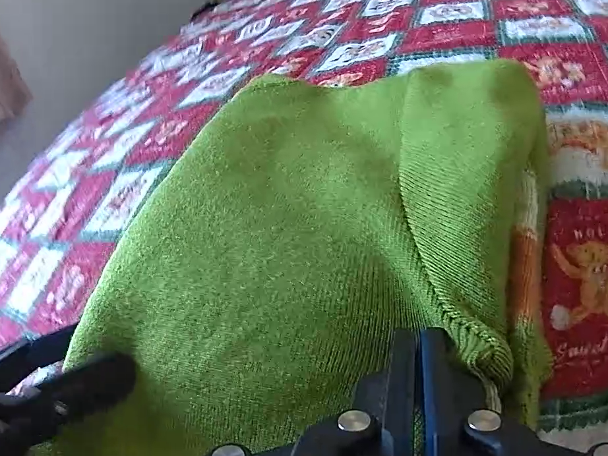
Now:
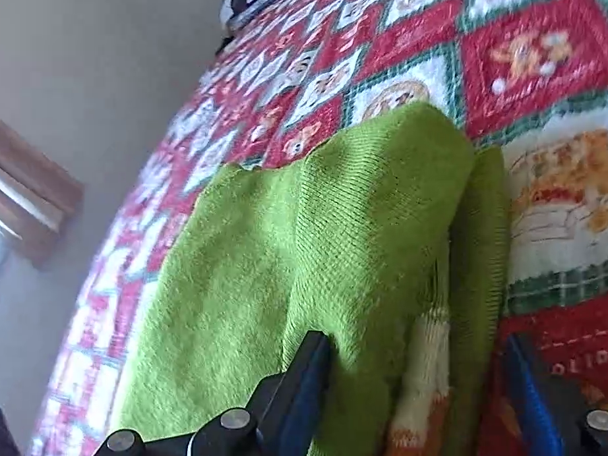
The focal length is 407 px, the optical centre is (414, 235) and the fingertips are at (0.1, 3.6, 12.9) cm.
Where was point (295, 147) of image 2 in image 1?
[332, 85]
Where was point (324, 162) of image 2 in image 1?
[428, 75]
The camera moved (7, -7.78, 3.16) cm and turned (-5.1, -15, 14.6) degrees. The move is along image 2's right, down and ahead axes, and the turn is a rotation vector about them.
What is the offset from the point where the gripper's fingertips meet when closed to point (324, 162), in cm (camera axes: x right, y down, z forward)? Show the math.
Same point in image 1: (428, 75)
Lens distortion: small
With the camera's turn undone = (428, 75) rotated by (5.1, 15, -14.6) degrees = (490, 14)
Disparity in x = 490 − 324 = 166 px
Pixels from centre = 490 − 414 = 76 px
Depth = (focal length × move right − pixels from centre × move ahead) ÷ disparity = (407 × 7 − 76 × 3.16) ÷ 166 = (2849 − 240.16) ÷ 166 = 2608.84 ÷ 166 = 15.7 cm
Right of the camera ≈ -3.6 cm
Down from the camera ≈ -2.9 cm
Offset = (right, down, depth) − fingertips = (-3.6, -2.9, 15.7) − (0.1, 3.6, 12.9) = (-3.7, -6.5, 2.8) cm
Would the fingertips close on that exact spot? no
